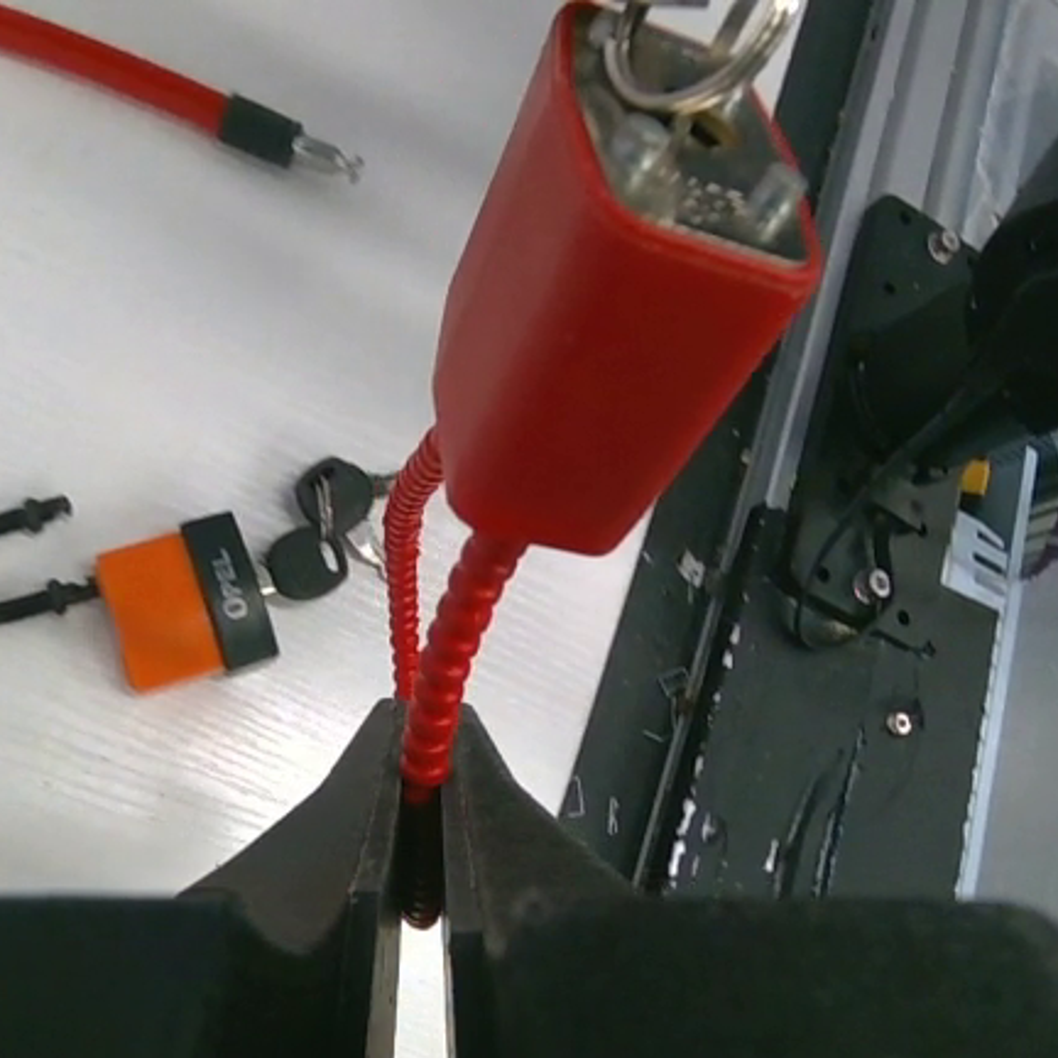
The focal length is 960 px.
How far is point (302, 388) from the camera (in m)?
0.32
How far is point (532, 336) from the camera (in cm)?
6.6
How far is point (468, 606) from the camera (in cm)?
9.2
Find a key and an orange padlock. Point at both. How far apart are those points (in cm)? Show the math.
Key: pixel (304, 562), depth ≈ 28.7 cm
Orange padlock: pixel (184, 601), depth ≈ 26.7 cm
Gap across the image ≈ 3.3 cm
Depth gap = 28.7 - 26.7 = 2.0 cm
Total distance = sqrt(gap across the image^2 + depth gap^2) = sqrt(3.3^2 + 2.0^2) = 3.9 cm
